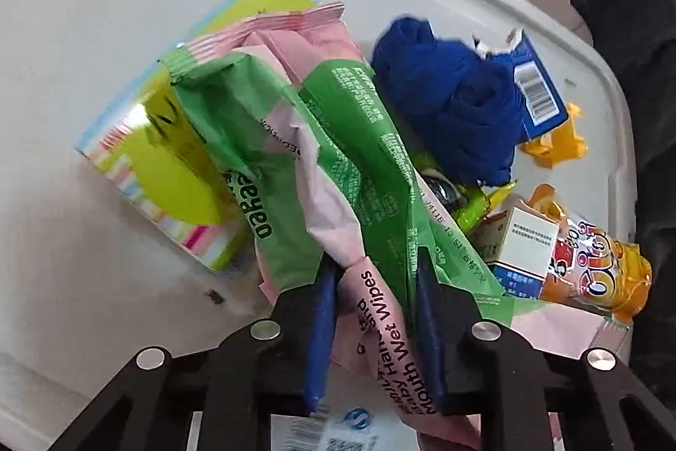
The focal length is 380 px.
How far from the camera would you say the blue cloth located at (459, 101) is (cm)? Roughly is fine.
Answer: 19 cm
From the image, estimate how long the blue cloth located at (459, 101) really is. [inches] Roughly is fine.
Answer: 4 in
